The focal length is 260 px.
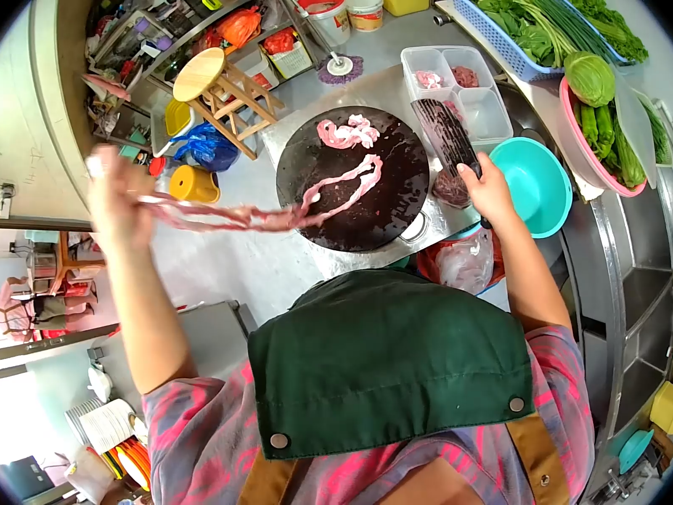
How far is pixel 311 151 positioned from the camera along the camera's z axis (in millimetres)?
577

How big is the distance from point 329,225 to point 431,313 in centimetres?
38.6

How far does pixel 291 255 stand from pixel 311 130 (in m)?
0.938

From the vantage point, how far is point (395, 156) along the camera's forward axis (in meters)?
0.535

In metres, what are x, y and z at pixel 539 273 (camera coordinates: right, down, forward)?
(0.285, 0.028, 0.279)

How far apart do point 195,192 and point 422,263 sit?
50.91 inches

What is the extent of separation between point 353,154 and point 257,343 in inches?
18.12

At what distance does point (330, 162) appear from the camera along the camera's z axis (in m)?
0.566

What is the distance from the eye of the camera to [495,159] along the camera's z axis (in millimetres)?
464

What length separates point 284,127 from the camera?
24.68 inches

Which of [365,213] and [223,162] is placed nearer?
[365,213]

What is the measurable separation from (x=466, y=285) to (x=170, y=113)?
2.149 metres

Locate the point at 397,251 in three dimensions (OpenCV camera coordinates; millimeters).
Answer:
(139, -2, 576)

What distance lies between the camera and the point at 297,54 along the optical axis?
1143 mm

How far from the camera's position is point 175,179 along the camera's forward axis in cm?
134.7

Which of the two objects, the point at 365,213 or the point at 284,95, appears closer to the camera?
the point at 365,213

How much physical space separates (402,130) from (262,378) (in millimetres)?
557

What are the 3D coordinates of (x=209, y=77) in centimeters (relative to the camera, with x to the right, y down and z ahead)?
(-50.2, -69.3, 75.8)

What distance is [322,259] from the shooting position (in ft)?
4.647

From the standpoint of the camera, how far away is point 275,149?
645 millimetres
